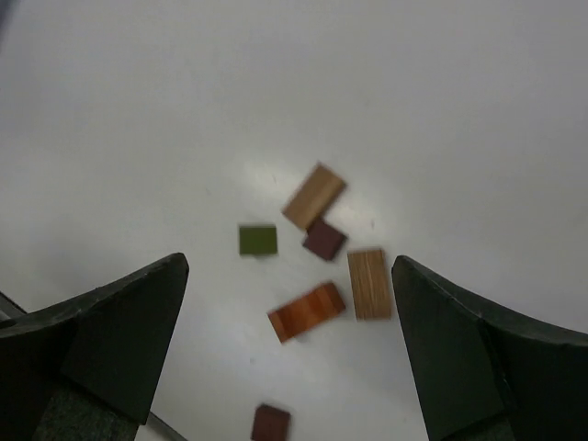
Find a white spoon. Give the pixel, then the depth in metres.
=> not in this picture
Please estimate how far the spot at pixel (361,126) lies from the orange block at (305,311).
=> 0.179 m
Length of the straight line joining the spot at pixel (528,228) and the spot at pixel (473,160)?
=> 0.070 m
